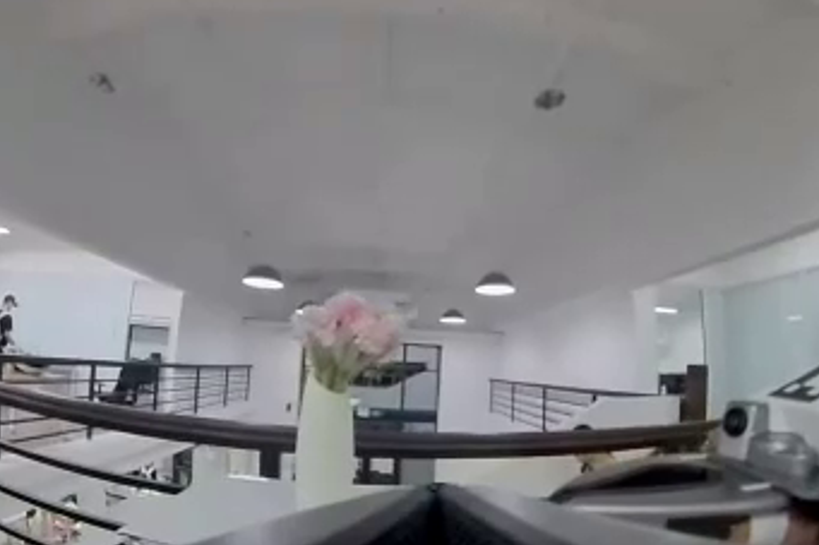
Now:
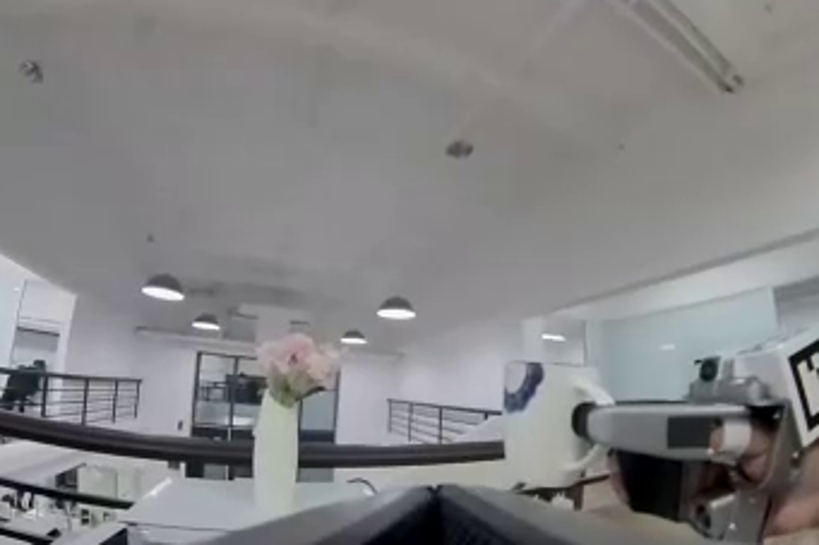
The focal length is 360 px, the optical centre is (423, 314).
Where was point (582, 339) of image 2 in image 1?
[699, 311]
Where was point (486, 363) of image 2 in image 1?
[594, 339]
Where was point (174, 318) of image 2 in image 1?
[278, 306]
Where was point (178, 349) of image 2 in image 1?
[285, 335]
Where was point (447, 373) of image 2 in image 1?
[552, 350]
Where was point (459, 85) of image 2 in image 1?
[540, 31]
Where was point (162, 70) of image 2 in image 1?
[231, 64]
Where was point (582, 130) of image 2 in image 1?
[684, 68]
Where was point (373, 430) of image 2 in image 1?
[474, 412]
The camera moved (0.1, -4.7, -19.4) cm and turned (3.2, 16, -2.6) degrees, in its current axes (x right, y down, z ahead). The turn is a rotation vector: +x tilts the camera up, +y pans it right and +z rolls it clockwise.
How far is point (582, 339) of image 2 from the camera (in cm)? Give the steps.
Match in image 1: (699, 311)
Lens distortion: too large to triangulate
Depth by eye ≈ 522.1 cm
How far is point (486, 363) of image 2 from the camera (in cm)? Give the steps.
Match in image 1: (594, 339)
Lens distortion: too large to triangulate
Depth by eye ≈ 549.3 cm
